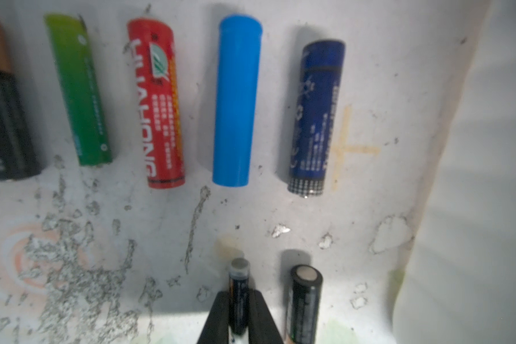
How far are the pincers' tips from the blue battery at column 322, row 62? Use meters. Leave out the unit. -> 0.096
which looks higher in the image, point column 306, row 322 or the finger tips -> the finger tips
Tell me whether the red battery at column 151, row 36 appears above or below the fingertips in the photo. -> above
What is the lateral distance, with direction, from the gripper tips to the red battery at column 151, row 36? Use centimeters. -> left by 2.5
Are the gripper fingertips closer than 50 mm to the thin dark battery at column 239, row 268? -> yes
